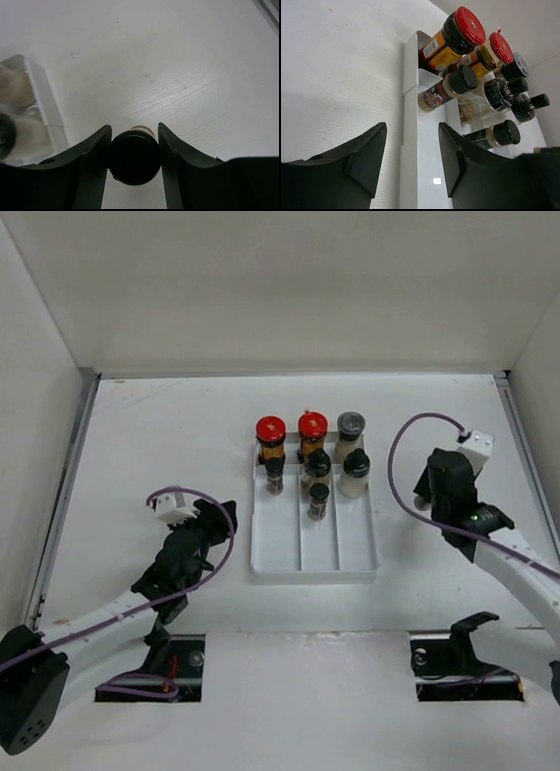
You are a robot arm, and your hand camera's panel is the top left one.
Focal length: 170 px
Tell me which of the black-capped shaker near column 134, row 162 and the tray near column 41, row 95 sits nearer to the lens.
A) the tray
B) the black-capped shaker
B) the black-capped shaker
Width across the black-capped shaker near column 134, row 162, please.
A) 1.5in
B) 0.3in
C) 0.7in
A) 1.5in
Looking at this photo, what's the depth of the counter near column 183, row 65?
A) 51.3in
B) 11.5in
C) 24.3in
B) 11.5in
